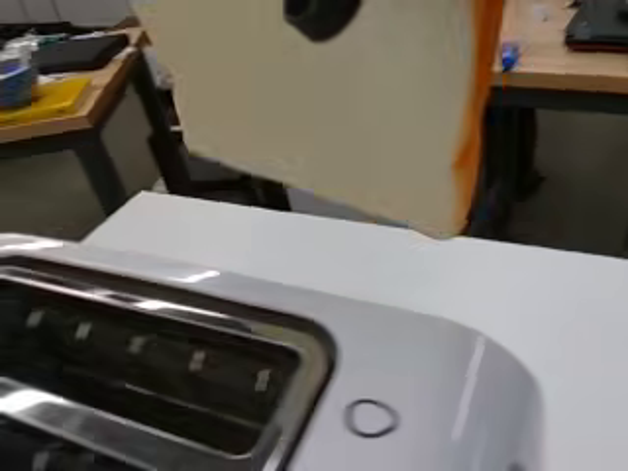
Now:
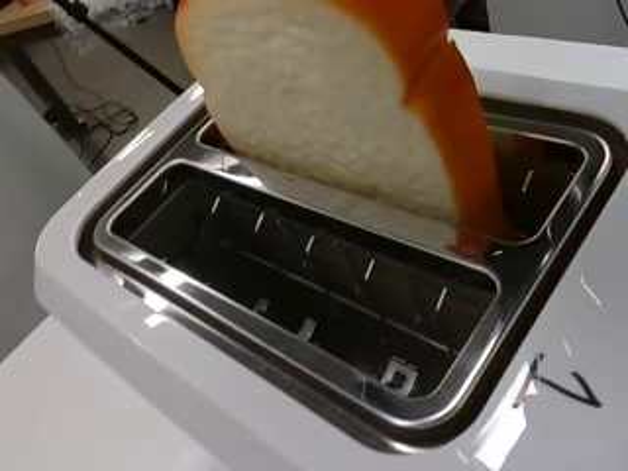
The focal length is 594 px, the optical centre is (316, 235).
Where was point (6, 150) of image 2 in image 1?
out of view
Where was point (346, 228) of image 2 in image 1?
[63, 446]
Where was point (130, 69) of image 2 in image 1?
out of view
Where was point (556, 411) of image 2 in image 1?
out of view
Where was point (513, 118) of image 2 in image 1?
[241, 319]
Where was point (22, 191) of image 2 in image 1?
out of view
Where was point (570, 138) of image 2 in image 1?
[288, 340]
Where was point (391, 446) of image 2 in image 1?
out of view
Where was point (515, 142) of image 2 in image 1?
[243, 342]
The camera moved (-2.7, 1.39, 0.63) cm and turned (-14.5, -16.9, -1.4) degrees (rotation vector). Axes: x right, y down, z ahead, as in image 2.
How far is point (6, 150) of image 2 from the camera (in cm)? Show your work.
In image 1: out of view, so can't triangulate
Depth by eye ≈ 126.4 cm
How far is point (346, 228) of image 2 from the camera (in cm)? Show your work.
In image 1: (63, 446)
Lens distortion: small
Without the rotation = (63, 446) rotated by (14.5, 16.9, 1.4) degrees = (257, 274)
Parallax in x = 257 - 346 = -89 px
Pixels from centre = 257 - 316 = -59 px
Depth = (focal length × move right - pixels from centre × move ahead) / parallax = (594 × (-2.7) - (-59) × 0.63) / (-89) = (-1603.8 - (-37.17)) / (-89) = -1566.63 / (-89) = 17.6 cm
